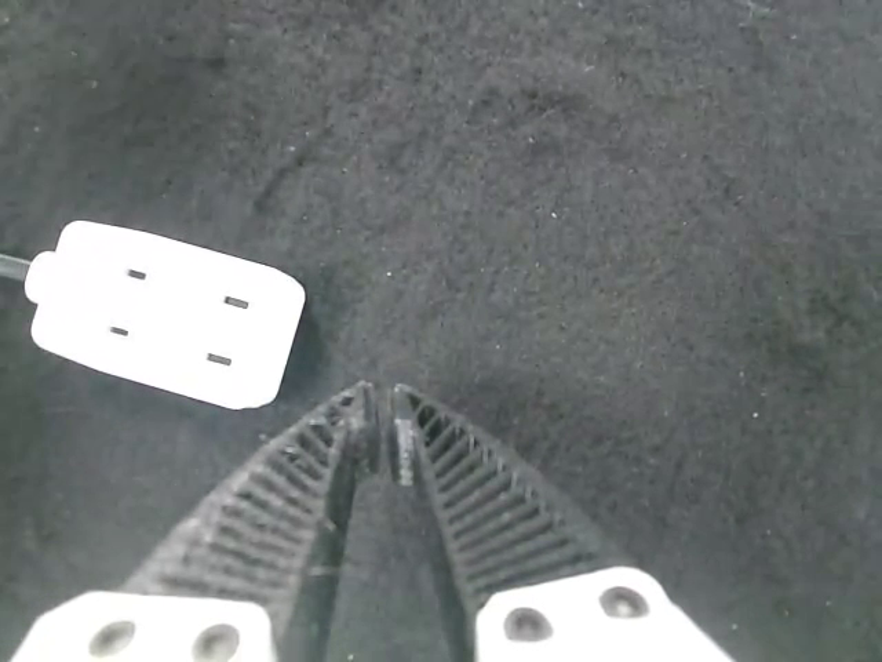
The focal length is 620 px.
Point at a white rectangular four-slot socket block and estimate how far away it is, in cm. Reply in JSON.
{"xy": [167, 315], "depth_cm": 13.0}
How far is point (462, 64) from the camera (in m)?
0.16
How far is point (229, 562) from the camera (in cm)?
8.4
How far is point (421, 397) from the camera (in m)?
0.12
